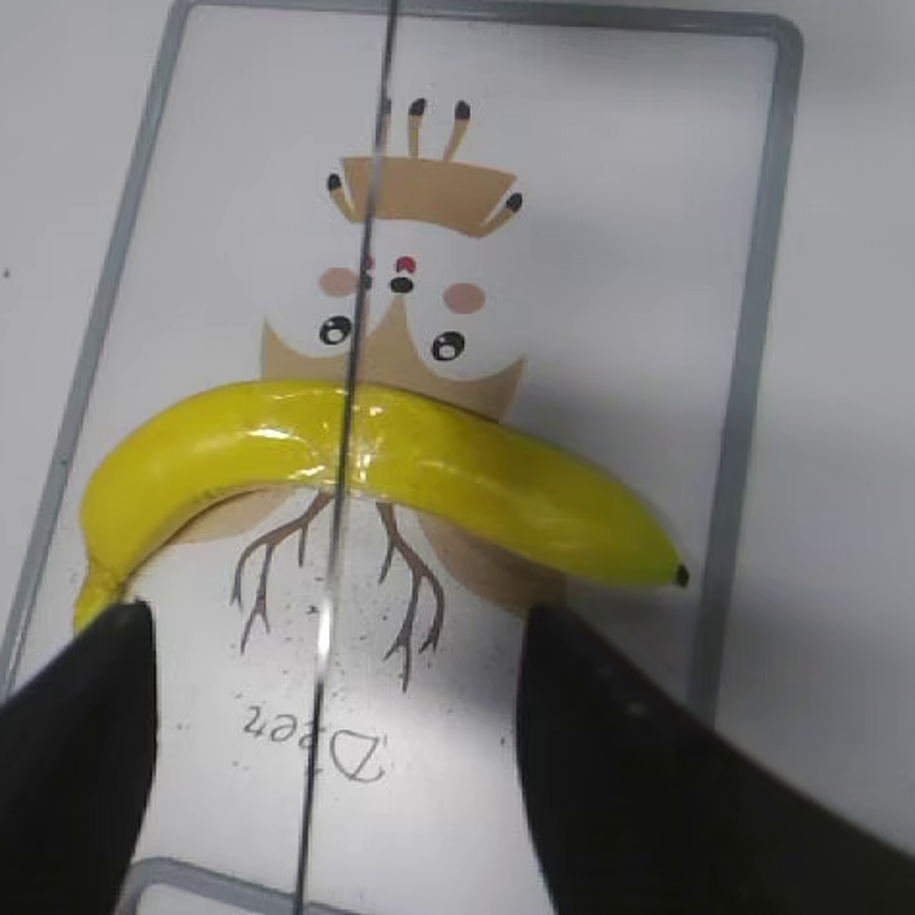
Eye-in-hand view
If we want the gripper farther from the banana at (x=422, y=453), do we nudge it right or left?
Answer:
left
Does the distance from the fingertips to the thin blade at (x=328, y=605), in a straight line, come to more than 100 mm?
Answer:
yes
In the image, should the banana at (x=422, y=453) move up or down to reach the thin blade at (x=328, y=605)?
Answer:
down
